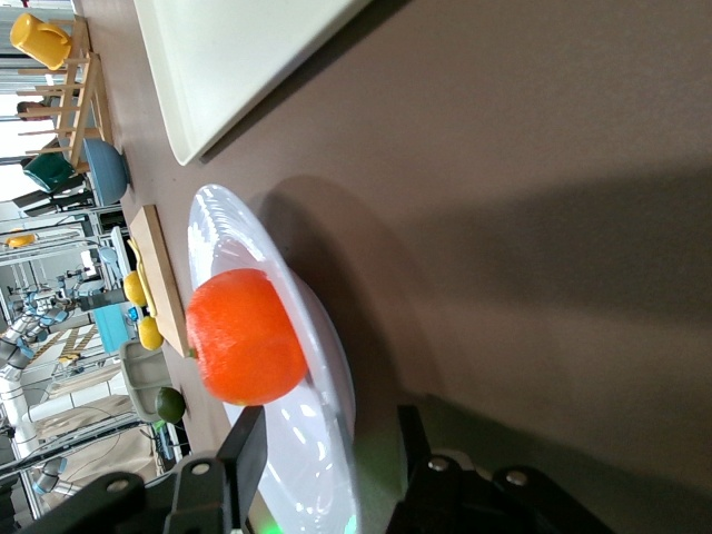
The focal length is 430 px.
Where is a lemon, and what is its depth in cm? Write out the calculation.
Location: (131, 283)
Edges: (128, 274), (139, 305)
Span in pixels = sqrt((139 - 128)^2 + (305 - 274)^2) = 33 px
Physical span: about 7.7 cm
Distance = focal length * physical span / span in pixels = 430 * 7.7 / 33 = 100.3 cm
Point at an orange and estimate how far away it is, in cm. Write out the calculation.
Location: (246, 347)
Edges: (215, 276), (267, 402)
Span in pixels = sqrt((267 - 215)^2 + (402 - 276)^2) = 136 px
Physical span: about 6.3 cm
Distance = focal length * physical span / span in pixels = 430 * 6.3 / 136 = 19.9 cm
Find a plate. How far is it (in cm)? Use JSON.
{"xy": [307, 484], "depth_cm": 24.2}
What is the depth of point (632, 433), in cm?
9.9
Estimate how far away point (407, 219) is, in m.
0.149
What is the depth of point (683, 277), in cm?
8.3
